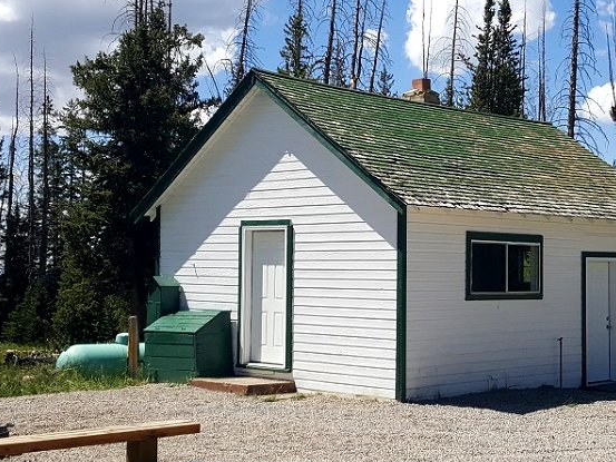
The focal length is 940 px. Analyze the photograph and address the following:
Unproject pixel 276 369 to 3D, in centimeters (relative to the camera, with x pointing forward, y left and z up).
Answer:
(1477, 49, -218)

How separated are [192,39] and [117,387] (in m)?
17.5

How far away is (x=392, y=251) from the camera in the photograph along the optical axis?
13.3 meters

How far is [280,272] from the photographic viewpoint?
15042 mm

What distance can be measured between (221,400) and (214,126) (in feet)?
16.3

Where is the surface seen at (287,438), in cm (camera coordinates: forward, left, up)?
(1024, 22, -226)

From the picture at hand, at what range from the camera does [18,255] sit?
46582mm

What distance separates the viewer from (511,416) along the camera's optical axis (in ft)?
39.5

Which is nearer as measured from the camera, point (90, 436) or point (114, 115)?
point (90, 436)

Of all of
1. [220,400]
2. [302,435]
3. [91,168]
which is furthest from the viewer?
[91,168]

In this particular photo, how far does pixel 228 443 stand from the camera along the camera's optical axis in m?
9.80

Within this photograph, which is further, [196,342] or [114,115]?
[114,115]

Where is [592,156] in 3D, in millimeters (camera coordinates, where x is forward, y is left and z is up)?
(19371, -5784, 1522)

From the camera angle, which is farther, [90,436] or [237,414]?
[237,414]

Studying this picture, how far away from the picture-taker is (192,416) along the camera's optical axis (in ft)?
38.1

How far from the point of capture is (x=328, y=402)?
13197 mm

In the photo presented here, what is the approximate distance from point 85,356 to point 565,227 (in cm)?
878

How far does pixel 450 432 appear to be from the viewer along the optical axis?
10759 millimetres

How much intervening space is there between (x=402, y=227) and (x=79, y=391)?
545 cm

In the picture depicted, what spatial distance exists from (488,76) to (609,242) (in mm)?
23136

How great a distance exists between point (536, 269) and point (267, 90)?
5203mm

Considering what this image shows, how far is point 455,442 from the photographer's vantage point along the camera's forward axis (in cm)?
1010

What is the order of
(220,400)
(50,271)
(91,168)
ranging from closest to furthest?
1. (220,400)
2. (91,168)
3. (50,271)
